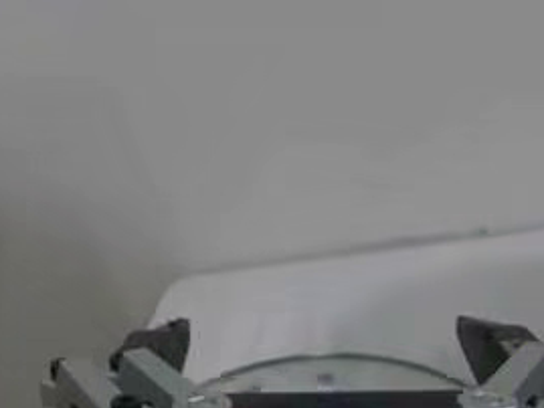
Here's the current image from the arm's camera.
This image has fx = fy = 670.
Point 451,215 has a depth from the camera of 66.6 cm.
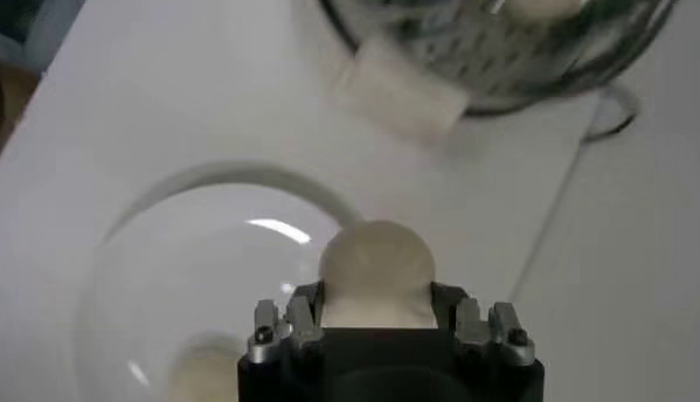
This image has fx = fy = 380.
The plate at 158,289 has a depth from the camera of 41.8 cm.
